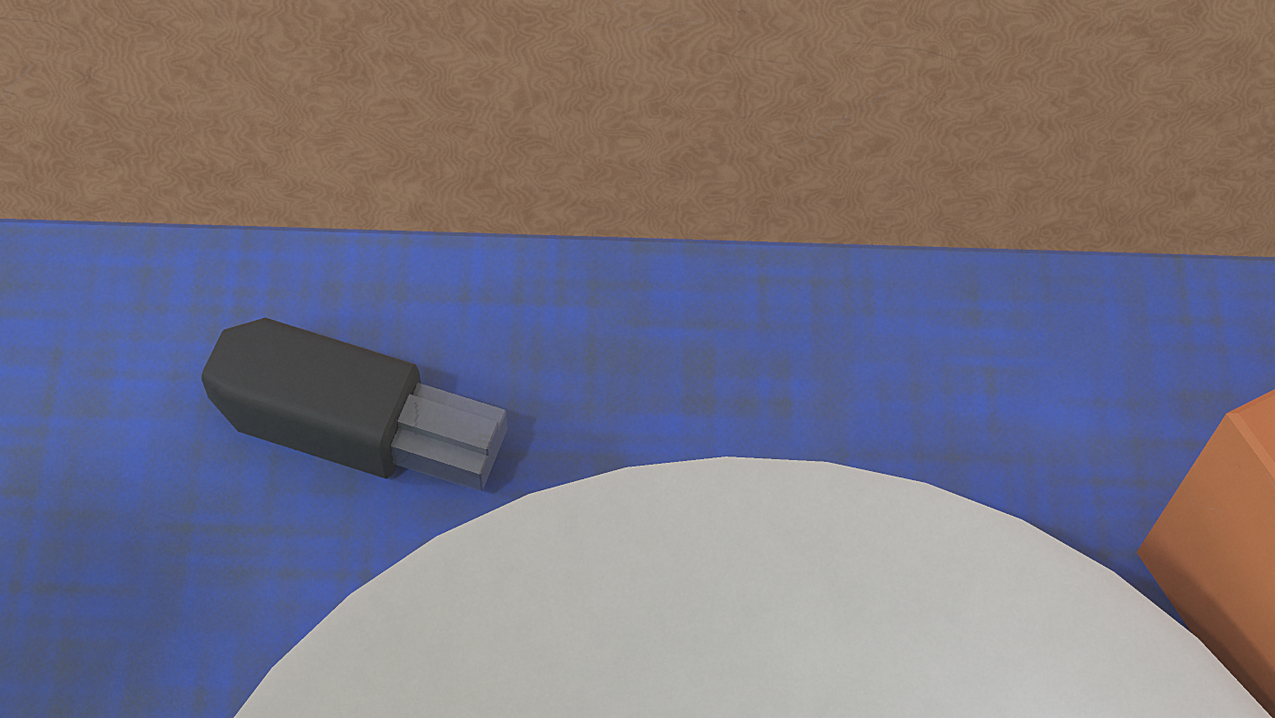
The distance from the camera to the plug at x=349, y=405 is 305 millimetres.
The distance between the lens and the point at x=1200, y=436 is 323 millimetres.
The distance from the camera to the point at x=373, y=647 comes out to 282 millimetres.
